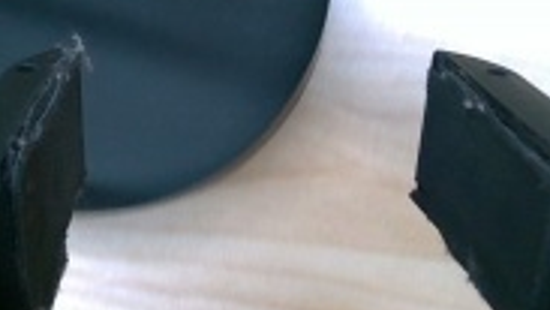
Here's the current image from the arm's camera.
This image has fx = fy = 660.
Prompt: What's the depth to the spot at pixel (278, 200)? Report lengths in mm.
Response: Around 215 mm.

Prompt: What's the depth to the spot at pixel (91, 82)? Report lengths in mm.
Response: Around 218 mm.

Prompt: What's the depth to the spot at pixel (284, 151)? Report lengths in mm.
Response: Around 216 mm.

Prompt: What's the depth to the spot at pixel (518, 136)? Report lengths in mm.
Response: Around 84 mm.

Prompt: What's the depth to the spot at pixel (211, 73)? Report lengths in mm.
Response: Around 217 mm.

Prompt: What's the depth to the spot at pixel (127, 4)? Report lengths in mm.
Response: Around 219 mm.

